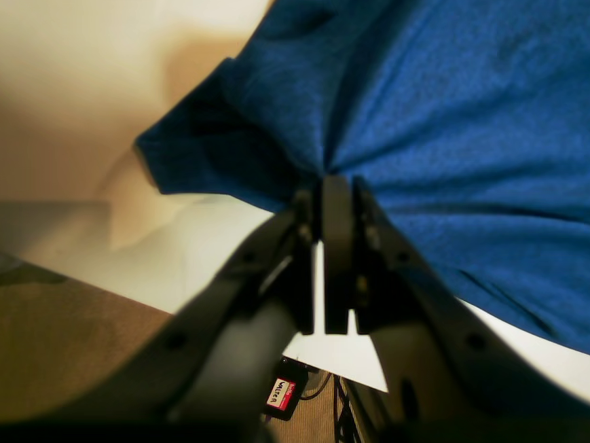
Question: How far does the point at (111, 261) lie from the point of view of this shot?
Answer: From the lens, the point at (111, 261) is about 7.7 inches away.

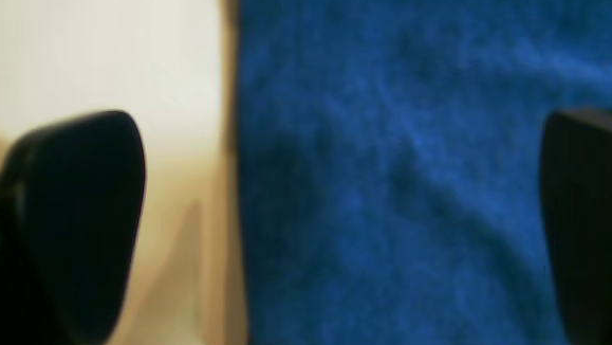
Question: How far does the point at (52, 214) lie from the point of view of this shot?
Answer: From the lens, the point at (52, 214) is about 3.0 inches away.

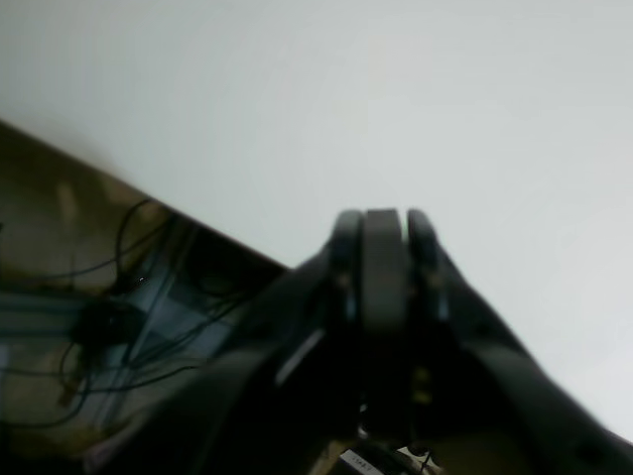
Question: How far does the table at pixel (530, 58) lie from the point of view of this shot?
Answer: From the lens, the table at pixel (530, 58) is about 8.5 inches away.

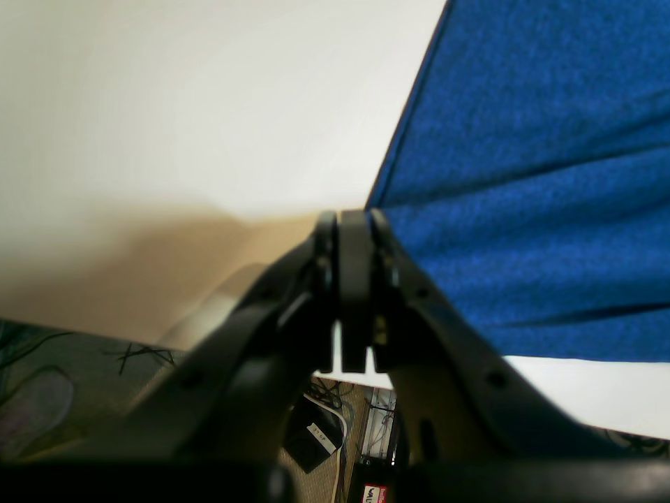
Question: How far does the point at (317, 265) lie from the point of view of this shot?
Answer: From the lens, the point at (317, 265) is about 3.7 inches away.

